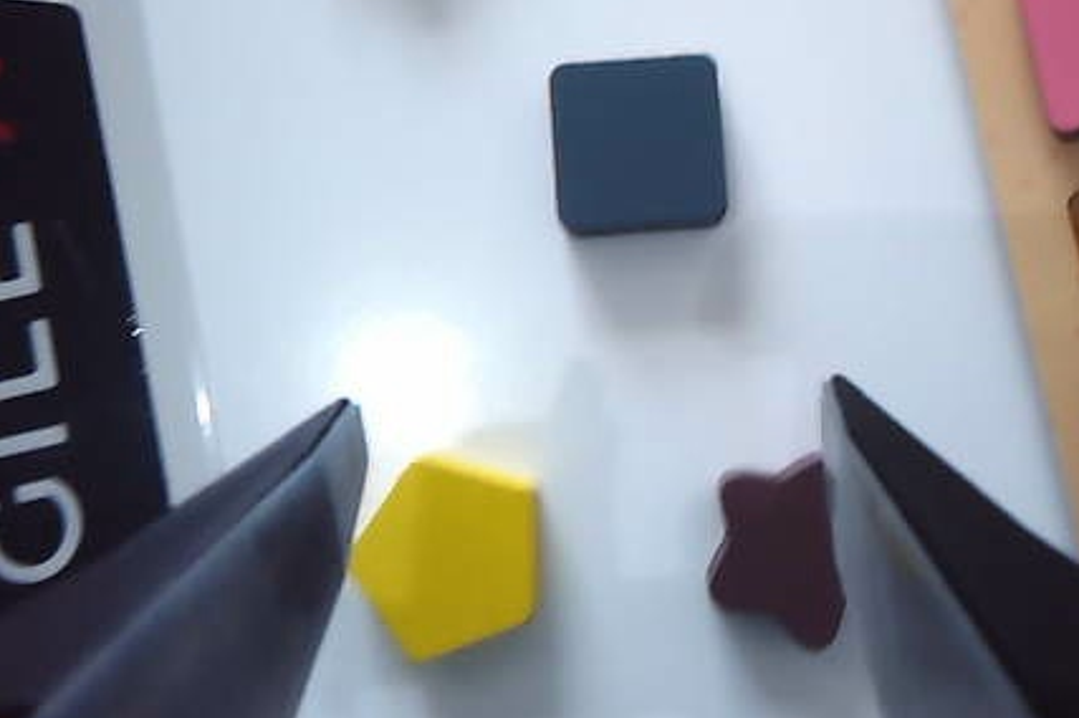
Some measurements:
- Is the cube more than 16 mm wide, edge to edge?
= yes
